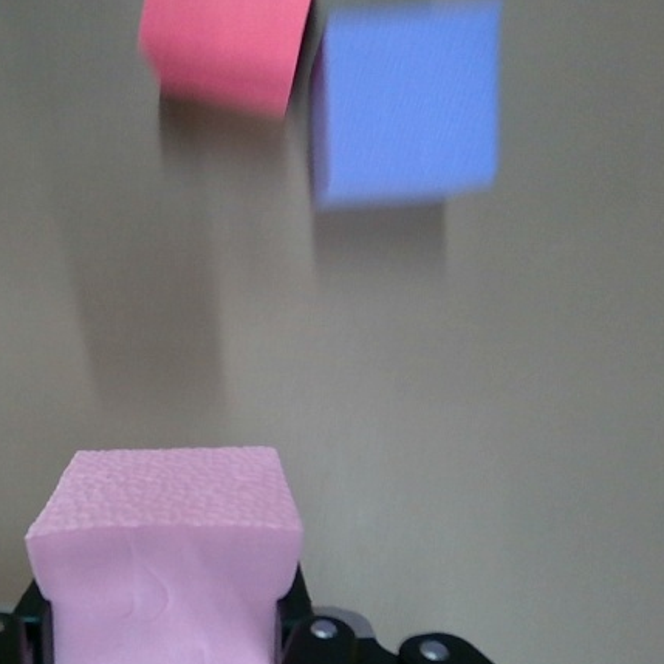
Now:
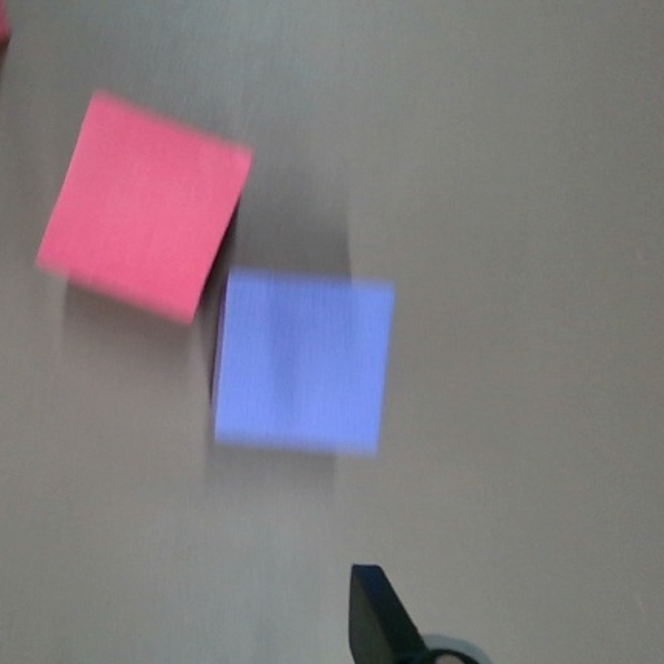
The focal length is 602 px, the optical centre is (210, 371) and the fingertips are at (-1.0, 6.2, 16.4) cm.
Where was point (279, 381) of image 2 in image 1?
[388, 121]
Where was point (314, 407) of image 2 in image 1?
[425, 144]
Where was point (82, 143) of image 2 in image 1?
out of view
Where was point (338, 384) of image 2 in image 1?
[448, 113]
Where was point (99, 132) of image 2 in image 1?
out of view
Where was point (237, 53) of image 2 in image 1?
out of view
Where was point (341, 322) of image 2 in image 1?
[447, 50]
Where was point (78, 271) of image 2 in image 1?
[176, 40]
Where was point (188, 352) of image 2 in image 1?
[283, 147]
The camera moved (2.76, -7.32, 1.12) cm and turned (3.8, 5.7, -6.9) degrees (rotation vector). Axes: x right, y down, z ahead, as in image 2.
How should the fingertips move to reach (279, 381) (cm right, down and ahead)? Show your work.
In image 1: (388, 121)
Lens distortion: small
With the camera's turn undone = (388, 121) rotated by (-3.8, -5.7, 6.9) degrees = (346, 191)
Disparity in y = 191 - 381 = -190 px
Pixels from centre = 191 - 371 = -180 px
Depth = (focal length × move down - pixels from centre × move ahead) / disparity = (602 × (-7.32) - (-180) × 1.12) / (-190) = (-4406.64 - (-201.6)) / (-190) = -4205.04 / (-190) = 22.1 cm
Right of the camera = (x - centre x) × depth / focal length = (279 - 210) × 22.1 / 602 = 2.5 cm
Down from the camera = (y - centre y) × depth / focal length = (381 - 371) × 22.1 / 602 = 0.4 cm
From the fingertips = (right, down, depth) - fingertips = (2.5, 0.4, 22.1) - (-1.0, 6.2, 16.4) = (3.5, -5.8, 5.7) cm
Would the fingertips close on that exact spot? no
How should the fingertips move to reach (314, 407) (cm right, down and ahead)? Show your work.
In image 1: (425, 144)
Lens distortion: small
With the camera's turn undone = (425, 144) rotated by (-3.8, -5.7, 6.9) degrees = (378, 217)
Disparity in y = 217 - 407 = -190 px
Pixels from centre = 217 - 371 = -154 px
Depth = (focal length × move down - pixels from centre × move ahead) / disparity = (602 × (-7.32) - (-154) × 1.12) / (-190) = (-4406.64 - (-172.48)) / (-190) = -4234.16 / (-190) = 22.3 cm
Right of the camera = (x - centre x) × depth / focal length = (314 - 210) × 22.3 / 602 = 3.9 cm
Down from the camera = (y - centre y) × depth / focal length = (407 - 371) × 22.3 / 602 = 1.3 cm
From the fingertips = (right, down, depth) - fingertips = (3.9, 1.3, 22.3) - (-1.0, 6.2, 16.4) = (4.9, -4.9, 5.9) cm
Would the fingertips close on that exact spot? no
